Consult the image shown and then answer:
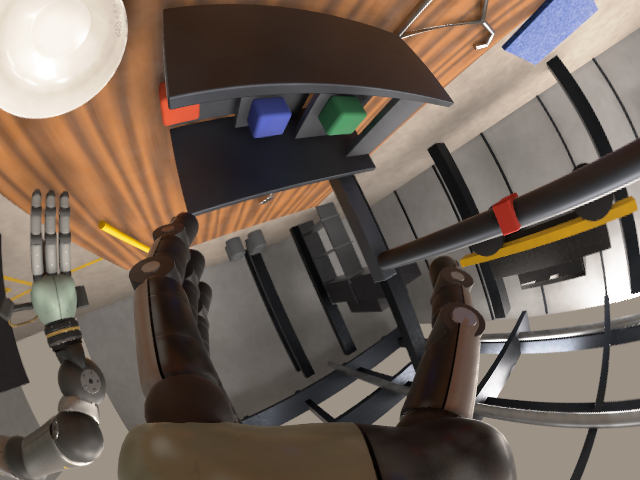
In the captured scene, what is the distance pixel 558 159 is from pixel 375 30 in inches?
216.69

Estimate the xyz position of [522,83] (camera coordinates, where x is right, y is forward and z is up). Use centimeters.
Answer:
(307.6, 224.1, 237.8)

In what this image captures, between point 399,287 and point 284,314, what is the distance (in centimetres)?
296.9

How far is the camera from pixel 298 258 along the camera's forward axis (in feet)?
24.733

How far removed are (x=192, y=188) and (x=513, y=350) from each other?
535.1cm

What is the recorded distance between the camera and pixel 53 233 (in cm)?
17.7

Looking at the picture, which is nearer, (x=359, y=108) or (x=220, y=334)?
(x=359, y=108)

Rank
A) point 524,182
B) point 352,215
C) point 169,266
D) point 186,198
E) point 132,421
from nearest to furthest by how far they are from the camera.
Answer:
point 169,266, point 186,198, point 352,215, point 524,182, point 132,421

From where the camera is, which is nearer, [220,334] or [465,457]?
[465,457]

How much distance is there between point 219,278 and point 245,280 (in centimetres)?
75.5

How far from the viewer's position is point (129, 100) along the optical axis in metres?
0.217

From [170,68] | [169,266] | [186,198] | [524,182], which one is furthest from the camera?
[524,182]

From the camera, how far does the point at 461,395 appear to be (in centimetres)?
5.2

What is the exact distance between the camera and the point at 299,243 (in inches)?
238.17

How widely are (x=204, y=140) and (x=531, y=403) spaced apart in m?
4.367

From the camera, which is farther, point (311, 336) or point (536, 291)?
point (311, 336)

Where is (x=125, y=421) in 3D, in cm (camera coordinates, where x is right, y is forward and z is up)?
(-553.4, 395.5, -516.4)

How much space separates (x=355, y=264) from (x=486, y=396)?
365.9cm

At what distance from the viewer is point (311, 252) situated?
6.082 metres

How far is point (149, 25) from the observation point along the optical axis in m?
0.139

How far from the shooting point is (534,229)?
8.298ft

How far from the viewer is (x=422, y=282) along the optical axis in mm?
7354

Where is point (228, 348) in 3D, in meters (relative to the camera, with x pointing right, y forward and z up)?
(-2.527, 5.968, -2.996)
